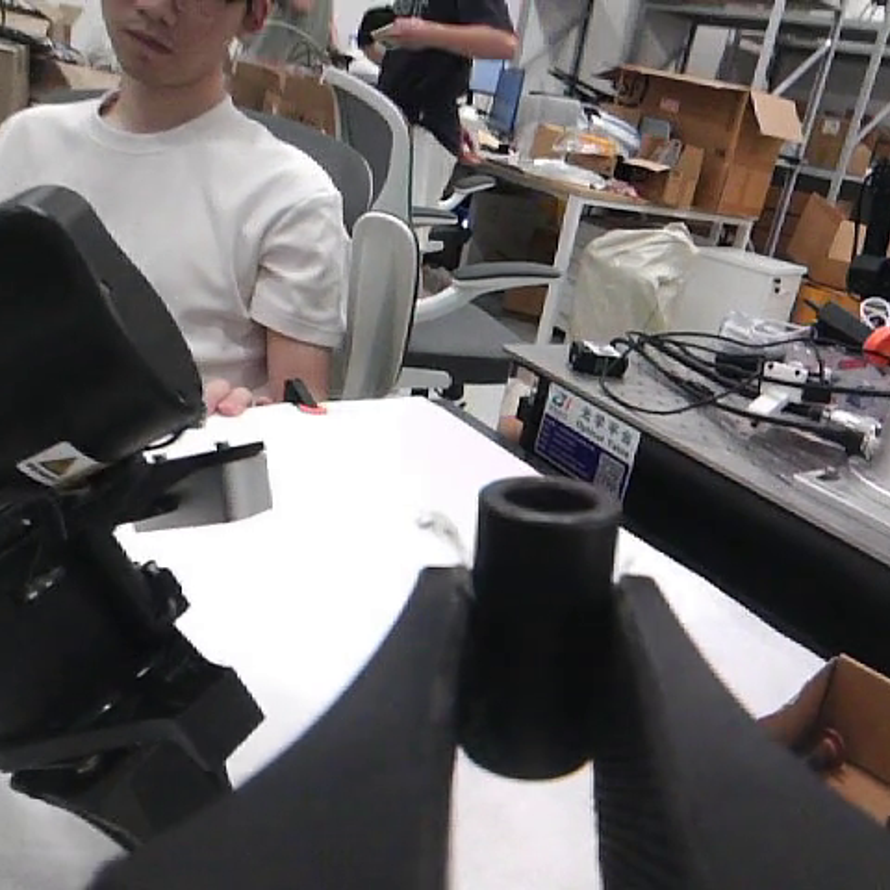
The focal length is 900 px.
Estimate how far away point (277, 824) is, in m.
0.065
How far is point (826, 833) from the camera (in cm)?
6.6
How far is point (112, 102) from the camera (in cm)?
88.7
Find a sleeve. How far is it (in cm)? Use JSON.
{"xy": [538, 622], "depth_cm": 10.6}
